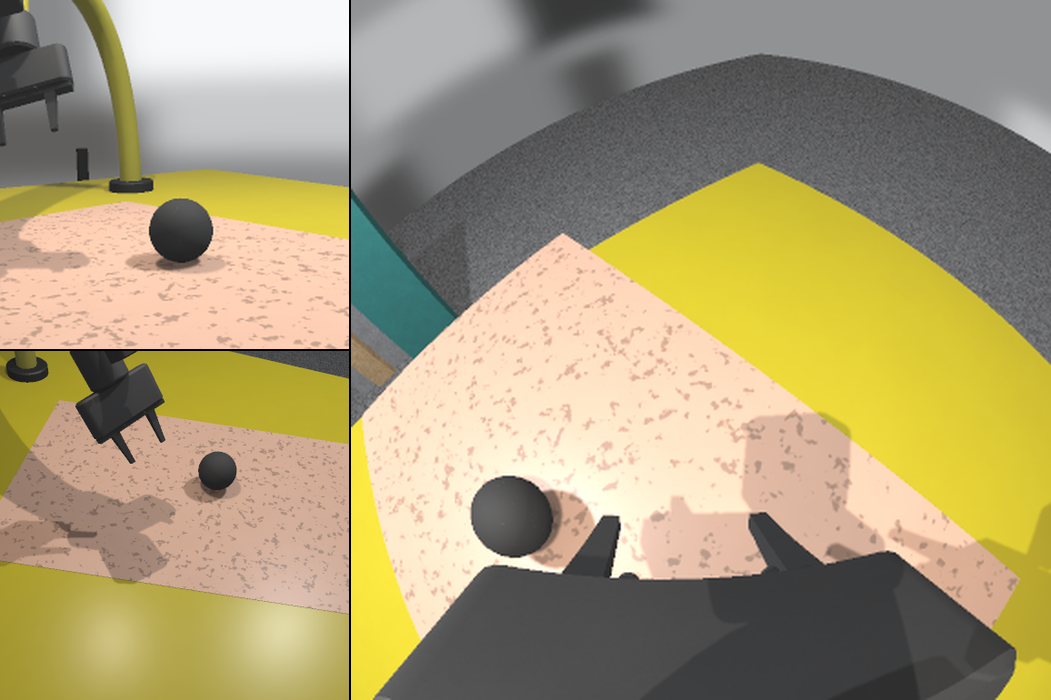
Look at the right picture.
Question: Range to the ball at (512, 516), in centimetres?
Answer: 19.8

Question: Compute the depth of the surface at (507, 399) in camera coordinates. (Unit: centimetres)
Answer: 32.7

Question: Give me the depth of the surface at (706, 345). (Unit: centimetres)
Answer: 32.7

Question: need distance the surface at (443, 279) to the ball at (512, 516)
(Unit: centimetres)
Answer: 237.7

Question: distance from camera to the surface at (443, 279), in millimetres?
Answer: 1872

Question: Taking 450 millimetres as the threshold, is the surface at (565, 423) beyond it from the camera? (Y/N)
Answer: N

